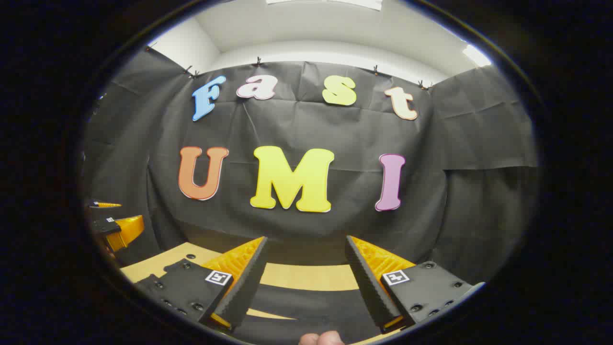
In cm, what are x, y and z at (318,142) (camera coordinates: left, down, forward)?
(-4.9, -17.3, 67.0)

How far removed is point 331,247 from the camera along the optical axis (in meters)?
0.638

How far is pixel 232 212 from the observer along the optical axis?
0.618 metres

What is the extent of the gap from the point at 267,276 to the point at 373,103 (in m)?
1.127

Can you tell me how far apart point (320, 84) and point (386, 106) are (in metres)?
0.407

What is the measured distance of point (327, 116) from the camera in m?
0.685

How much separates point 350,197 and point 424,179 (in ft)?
1.561

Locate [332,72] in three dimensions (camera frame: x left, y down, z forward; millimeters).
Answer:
(-153, -725, 733)

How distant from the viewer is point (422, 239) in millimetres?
648

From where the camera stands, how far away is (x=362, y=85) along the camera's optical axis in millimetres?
737

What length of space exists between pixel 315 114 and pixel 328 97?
15.0 cm

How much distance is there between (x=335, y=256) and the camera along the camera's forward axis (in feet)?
2.106

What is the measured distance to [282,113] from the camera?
0.673 metres

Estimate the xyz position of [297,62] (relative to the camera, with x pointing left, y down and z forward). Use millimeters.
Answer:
(59, -798, 703)

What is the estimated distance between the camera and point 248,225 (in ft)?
2.041

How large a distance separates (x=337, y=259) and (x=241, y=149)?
749 mm

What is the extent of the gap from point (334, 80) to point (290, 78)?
0.252 meters

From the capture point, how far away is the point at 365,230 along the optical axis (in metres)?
0.649
